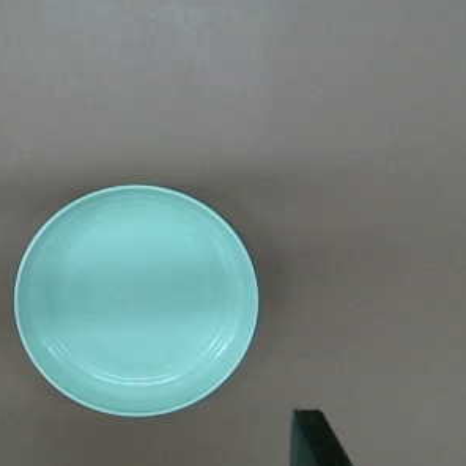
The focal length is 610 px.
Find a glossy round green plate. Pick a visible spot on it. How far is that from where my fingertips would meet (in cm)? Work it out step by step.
Where the fingertips would meet: pixel (112, 423), depth ≈ 16.4 cm
Glossy round green plate: pixel (137, 288), depth ≈ 51.2 cm
Forward = object depth - fingertip depth = 51.2 - 16.4 = 34.8 cm
Right of the fingertips ≈ -0.1 cm
Down from the fingertips ≈ 1.8 cm
Distance = sqrt(forward^2 + right^2 + down^2) = sqrt(34.8^2 + (-0.1)^2 + 1.8^2) = 34.8 cm
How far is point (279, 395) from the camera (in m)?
0.535
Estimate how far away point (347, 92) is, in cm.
48.9
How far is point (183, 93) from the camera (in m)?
0.488
